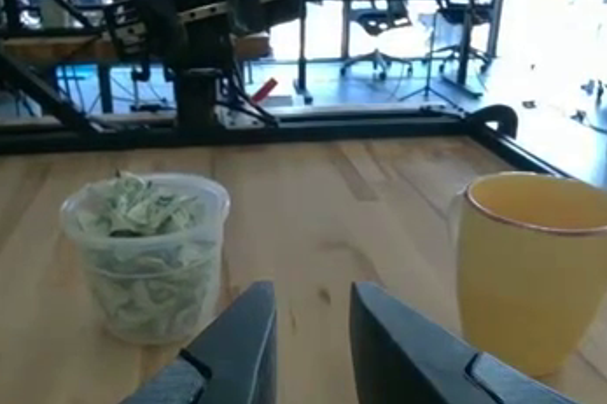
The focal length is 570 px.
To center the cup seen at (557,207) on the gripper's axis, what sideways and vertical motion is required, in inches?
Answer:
6.4in right, 2.4in down
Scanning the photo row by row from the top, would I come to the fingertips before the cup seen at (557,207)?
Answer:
no
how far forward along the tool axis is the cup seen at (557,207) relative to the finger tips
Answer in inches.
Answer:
9.0in
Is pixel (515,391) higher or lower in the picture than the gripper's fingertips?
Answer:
lower
